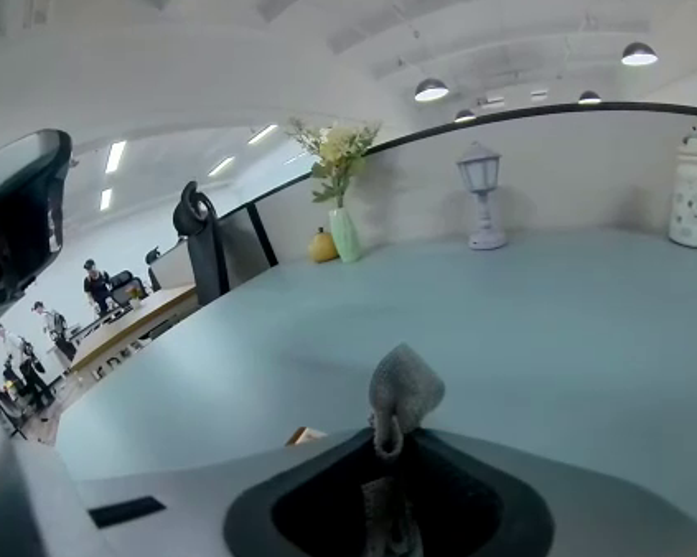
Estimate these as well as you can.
Input: Along the viewing direction, how far away is the cloth at pixel x=402, y=386?
Output: 0.094 meters
Input: Along the viewing direction, how far away is the spot at x=536, y=449?
Output: 0.102 meters
Input: Along the viewing direction, how far away is the spot at x=384, y=254?
Output: 0.577 meters
Input: Along the viewing direction, how far away is the spot at x=388, y=304?
Output: 0.347 meters
Input: Along the viewing direction, how far away is the spot at x=200, y=297?
Output: 1.066 meters
Input: Along the viewing direction, how far away is the spot at x=313, y=121?
Output: 3.550 meters
Input: Give me the direct distance from the spot at x=384, y=254 to the cloth at pixel x=402, y=386.
Output: 0.497 meters
